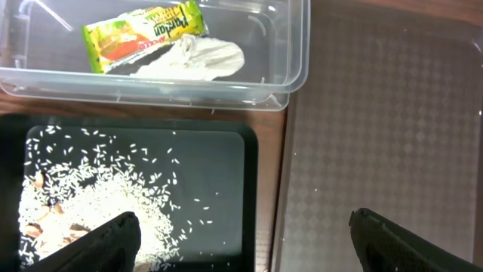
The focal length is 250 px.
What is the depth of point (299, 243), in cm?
30.7
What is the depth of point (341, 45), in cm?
32.4
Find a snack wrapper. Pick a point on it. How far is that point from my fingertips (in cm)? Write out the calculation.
Where the fingertips would meet: at (241, 223), depth ~ 9.5 cm
Snack wrapper: at (123, 38), depth ~ 27.2 cm
Forward = object depth - fingertip depth = 27.2 - 9.5 = 17.7 cm
Right of the fingertips ~ -13.4 cm
Down from the fingertips ~ -14.4 cm
Straight-line distance = sqrt(forward**2 + right**2 + down**2) = sqrt(17.7**2 + (-13.4)**2 + (-14.4)**2) = 26.5 cm
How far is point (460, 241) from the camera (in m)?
0.334
